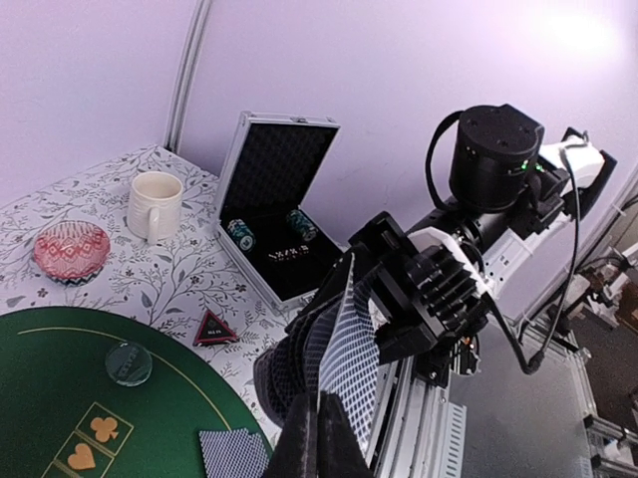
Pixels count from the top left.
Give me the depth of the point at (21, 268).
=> 377 millimetres
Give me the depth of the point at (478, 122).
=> 201 millimetres
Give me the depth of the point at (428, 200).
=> 700 millimetres
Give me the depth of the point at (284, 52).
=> 660 millimetres
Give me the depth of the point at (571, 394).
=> 589 millimetres
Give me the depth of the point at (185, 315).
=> 453 millimetres
